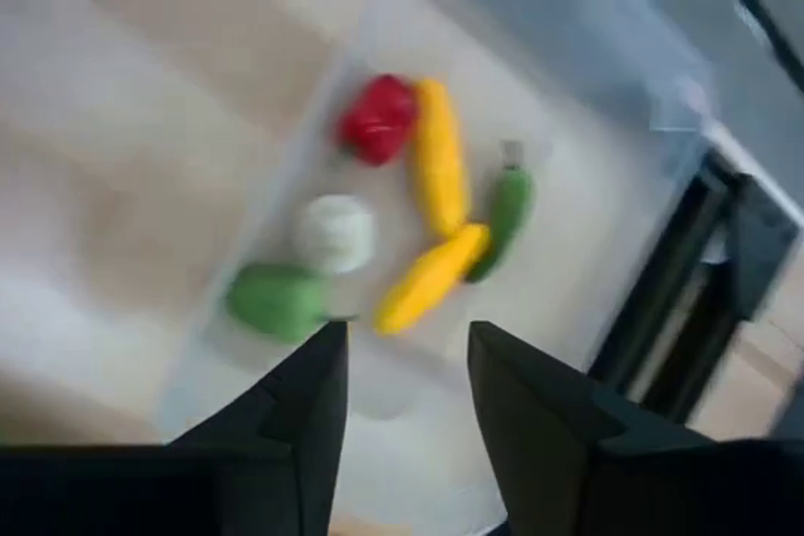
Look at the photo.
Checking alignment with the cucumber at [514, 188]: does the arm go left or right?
right
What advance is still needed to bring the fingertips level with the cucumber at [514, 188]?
11.5 cm
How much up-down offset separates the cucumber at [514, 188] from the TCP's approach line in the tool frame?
1.2 cm up
